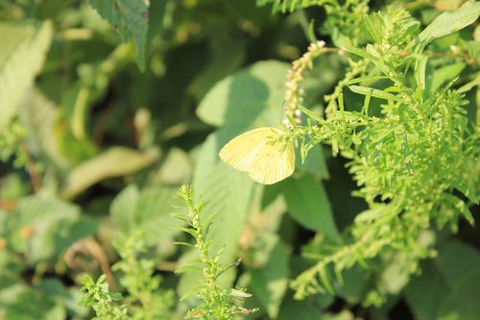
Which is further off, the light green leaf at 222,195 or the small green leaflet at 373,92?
light green leaf

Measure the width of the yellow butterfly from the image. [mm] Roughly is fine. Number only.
27

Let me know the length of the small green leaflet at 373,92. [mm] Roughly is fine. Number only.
18

